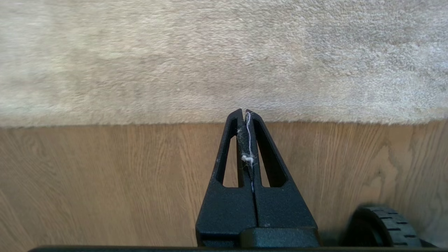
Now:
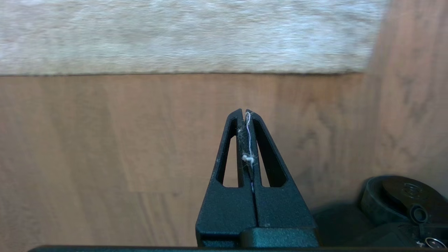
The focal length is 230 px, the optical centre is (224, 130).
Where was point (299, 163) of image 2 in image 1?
[362, 197]
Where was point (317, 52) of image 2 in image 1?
[407, 105]
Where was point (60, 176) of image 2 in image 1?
[119, 214]
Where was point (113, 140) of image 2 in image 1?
[180, 182]
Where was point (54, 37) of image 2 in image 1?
[131, 88]
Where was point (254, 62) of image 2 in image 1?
[341, 113]
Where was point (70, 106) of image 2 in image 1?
[138, 152]
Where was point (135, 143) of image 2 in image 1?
[203, 184]
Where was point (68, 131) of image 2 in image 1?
[133, 174]
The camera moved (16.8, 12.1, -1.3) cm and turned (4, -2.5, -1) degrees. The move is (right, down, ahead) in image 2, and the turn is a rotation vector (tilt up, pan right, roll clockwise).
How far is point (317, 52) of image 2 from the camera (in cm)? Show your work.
Match in image 1: (407, 105)
Lens distortion: small
With the camera's turn undone = (407, 105) rotated by (-4, 2.5, 1) degrees = (423, 124)
Shift in x = 423 − 317 = 106 px
Pixels from centre = 423 − 224 = 199 px
Depth = (focal length × move right − pixels from centre × move ahead) / shift = (230 × 16.8 − 199 × (-1.3)) / 106 = (3864 − (-258.7)) / 106 = 4122.7 / 106 = 38.9 cm
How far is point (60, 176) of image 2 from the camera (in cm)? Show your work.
Match in image 1: (119, 214)
Lens distortion: small
With the camera's turn undone = (119, 214) rotated by (-4, 2.5, 1) degrees = (127, 229)
Shift in x = 127 − 60 = 67 px
Pixels from centre = 127 − 224 = -97 px
Depth = (focal length × move right − pixels from centre × move ahead) / shift = (230 × 16.8 − (-97) × (-1.3)) / 67 = (3864 − 126.1) / 67 = 3737.9 / 67 = 55.8 cm
